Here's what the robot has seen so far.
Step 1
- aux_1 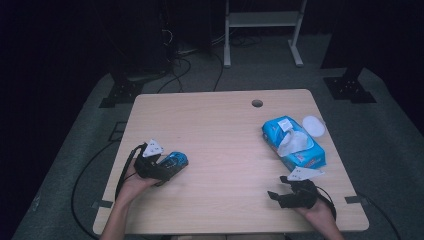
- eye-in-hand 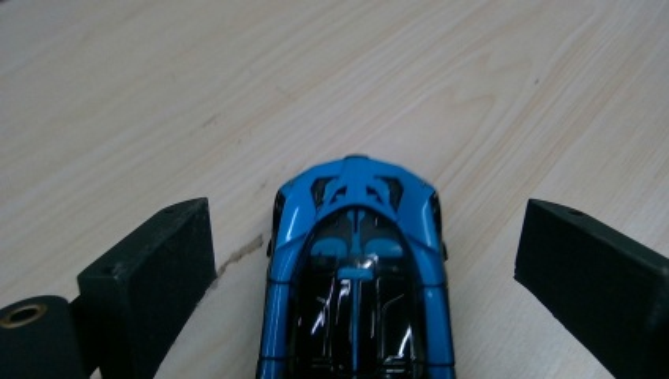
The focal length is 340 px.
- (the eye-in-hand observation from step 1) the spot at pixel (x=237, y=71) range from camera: 22 cm.
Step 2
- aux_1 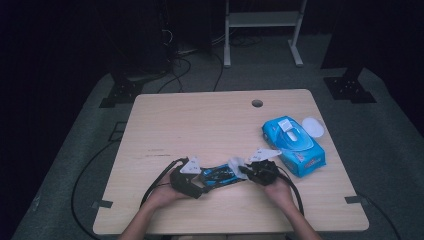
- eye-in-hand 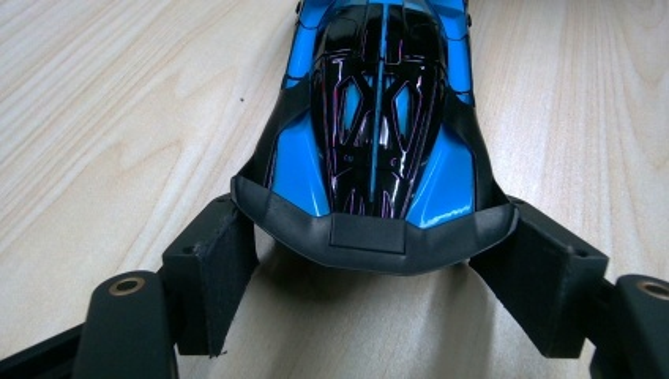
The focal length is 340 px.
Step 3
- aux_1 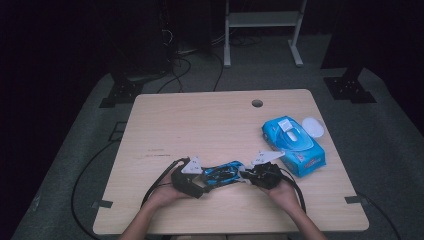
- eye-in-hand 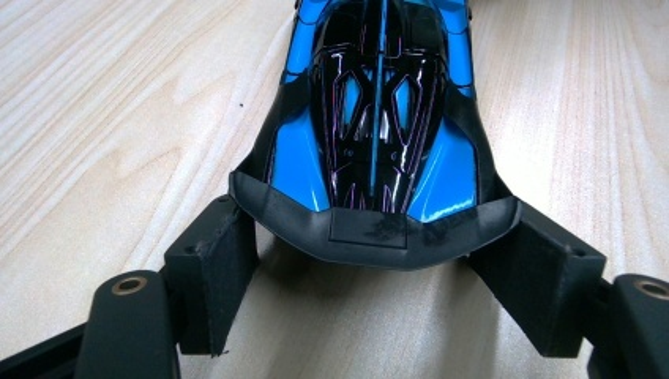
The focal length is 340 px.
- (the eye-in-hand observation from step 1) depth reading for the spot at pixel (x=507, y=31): 22 cm.
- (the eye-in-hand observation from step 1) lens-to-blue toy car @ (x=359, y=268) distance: 12 cm.
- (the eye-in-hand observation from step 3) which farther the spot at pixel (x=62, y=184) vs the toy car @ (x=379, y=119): The spot at pixel (x=62, y=184).
